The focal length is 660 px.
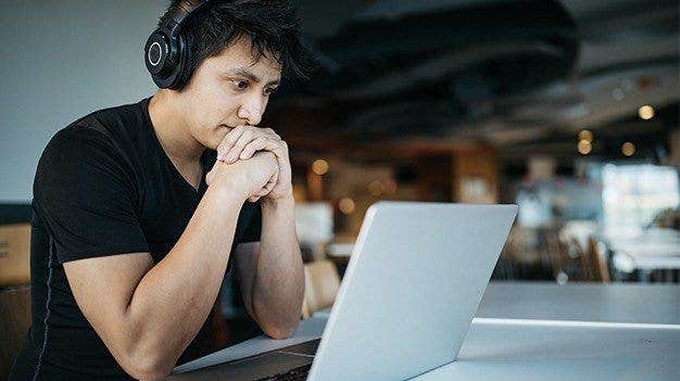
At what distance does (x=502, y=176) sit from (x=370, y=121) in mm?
7941

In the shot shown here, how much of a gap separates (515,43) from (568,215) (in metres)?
12.0

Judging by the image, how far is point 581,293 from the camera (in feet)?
6.99

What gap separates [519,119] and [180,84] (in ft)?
38.4

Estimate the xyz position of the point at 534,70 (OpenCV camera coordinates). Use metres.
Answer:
(2.50, -1.55, 8.45)

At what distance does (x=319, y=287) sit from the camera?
7.45 feet

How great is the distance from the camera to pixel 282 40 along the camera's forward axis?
4.50 feet

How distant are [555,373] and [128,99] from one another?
92.5 inches

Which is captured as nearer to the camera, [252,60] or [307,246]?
[252,60]

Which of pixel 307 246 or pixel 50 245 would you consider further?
pixel 307 246

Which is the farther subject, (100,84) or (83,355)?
(100,84)

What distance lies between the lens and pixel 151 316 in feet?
3.45

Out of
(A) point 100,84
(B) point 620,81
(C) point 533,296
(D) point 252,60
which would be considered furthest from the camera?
(B) point 620,81

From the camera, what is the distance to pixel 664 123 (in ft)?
40.1

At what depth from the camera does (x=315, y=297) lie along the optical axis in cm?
219

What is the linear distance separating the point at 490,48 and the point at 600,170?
11.8 meters

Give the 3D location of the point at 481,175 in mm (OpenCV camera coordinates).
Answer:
(3606, -387, 16750)

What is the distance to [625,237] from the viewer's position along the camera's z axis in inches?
263

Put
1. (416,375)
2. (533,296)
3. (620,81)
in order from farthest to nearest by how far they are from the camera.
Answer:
(620,81) > (533,296) > (416,375)

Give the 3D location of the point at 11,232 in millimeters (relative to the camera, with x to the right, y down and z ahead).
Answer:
(-1068, 138, 2141)

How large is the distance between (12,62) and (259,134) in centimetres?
211

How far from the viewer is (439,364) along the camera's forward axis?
1.12 metres

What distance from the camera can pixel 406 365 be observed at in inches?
39.7
